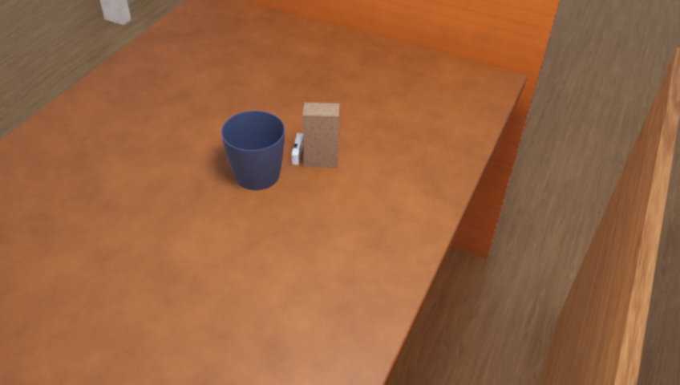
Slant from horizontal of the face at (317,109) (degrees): 0
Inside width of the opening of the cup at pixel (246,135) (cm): 9
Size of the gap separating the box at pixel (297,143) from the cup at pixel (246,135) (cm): 2
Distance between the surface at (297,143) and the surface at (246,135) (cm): 8
